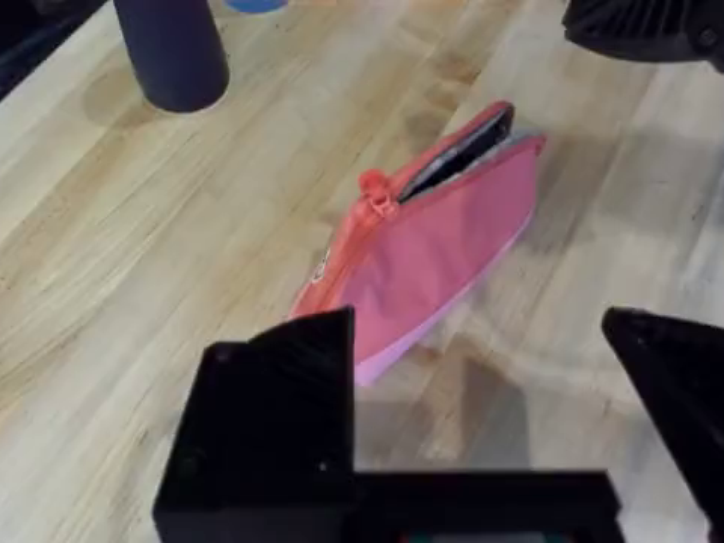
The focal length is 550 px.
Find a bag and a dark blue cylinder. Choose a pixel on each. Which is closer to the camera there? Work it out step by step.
Bag: pixel (439, 216), depth: about 35.6 cm
Dark blue cylinder: pixel (174, 46), depth: about 40.0 cm
Depths: 35.6 < 40.0
Closer to the camera: bag
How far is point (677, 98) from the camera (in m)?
0.500
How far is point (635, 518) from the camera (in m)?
0.373
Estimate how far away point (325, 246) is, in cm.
42.3
